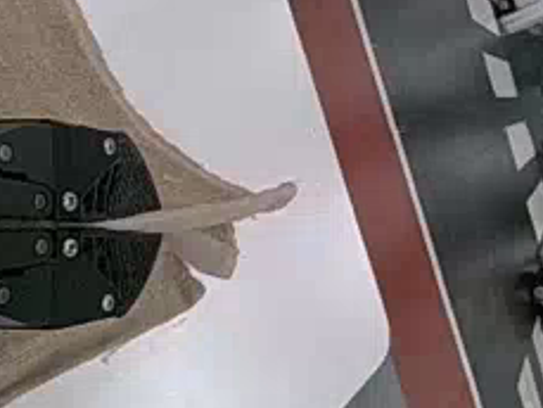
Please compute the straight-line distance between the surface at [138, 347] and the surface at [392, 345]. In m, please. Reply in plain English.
2.33 meters or so.

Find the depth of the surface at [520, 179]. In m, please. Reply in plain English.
Roughly 5.94 meters.

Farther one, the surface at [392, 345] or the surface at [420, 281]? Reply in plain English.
My answer is the surface at [420, 281].

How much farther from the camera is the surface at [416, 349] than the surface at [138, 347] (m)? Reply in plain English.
The surface at [416, 349] sits 2.32 meters further back.

